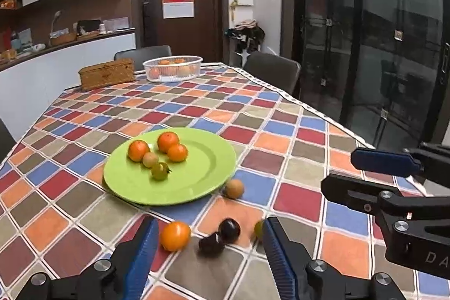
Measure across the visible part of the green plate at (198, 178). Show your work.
Actual size ≈ 20.8 cm
Edges: (103, 173), (235, 159)
Apparent size = √((235 - 103)² + (173 - 159)²) = 133 px
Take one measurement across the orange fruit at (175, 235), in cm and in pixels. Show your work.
Actual size ≈ 3.2 cm
Edges: (175, 221), (175, 251)
Apparent size = 251 - 221 = 30 px
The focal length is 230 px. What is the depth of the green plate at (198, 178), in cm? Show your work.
Distance from the camera = focal length × actual size / apparent size = 230 × 20.8 / 133 = 36.0 cm
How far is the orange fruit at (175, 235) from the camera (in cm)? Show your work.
Distance from the camera = focal length × actual size / apparent size = 230 × 3.2 / 30 = 24.5 cm
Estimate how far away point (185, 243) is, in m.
0.238
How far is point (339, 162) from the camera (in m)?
0.383
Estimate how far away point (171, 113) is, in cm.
57.5
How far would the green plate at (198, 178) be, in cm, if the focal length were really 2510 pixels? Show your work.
Distance from the camera = focal length × actual size / apparent size = 2510 × 20.8 / 133 = 392.5 cm
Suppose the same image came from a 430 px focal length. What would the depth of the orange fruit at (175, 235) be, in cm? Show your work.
Distance from the camera = focal length × actual size / apparent size = 430 × 3.2 / 30 = 45.9 cm
